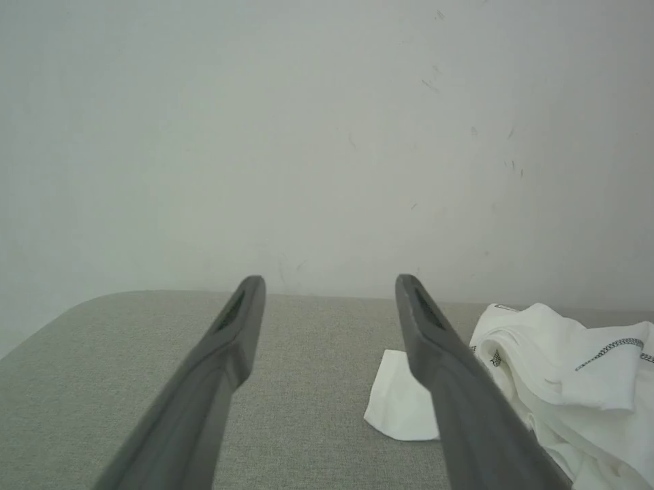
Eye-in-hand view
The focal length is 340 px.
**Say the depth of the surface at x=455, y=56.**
48.9 cm

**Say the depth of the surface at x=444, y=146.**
54.3 cm

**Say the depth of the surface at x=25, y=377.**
33.4 cm

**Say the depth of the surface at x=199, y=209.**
60.0 cm

